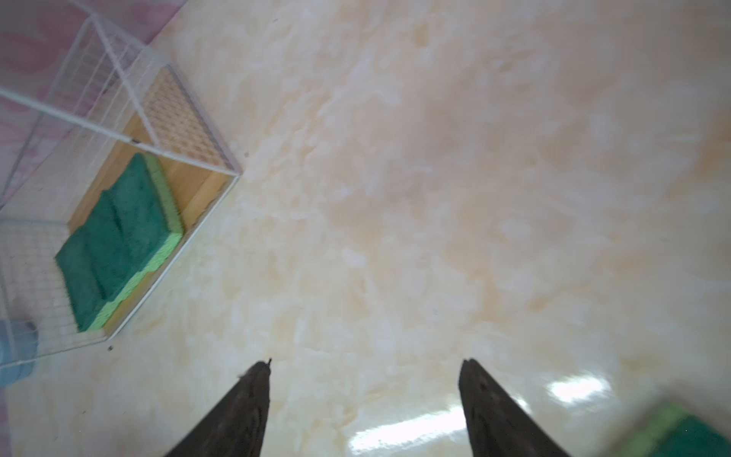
(1) What's the z-distance of the point at <246, 104> from the camera? Tell me briefly.
Solution: 287 mm from the camera.
(2) From the point at <304, 35>, how far is the point at <561, 395>? Tell me briefly.
Solution: About 361 mm, straight-line.
(3) Estimate, in the real 3D scene, the distance from the point at <133, 411> to the point at <580, 69>. Tell me briefly.
Solution: Straight line: 580 mm.
(4) At what distance from the camera does the point at <561, 395> appear? Tell me briefly.
Solution: The point at <561, 395> sits about 171 mm away.
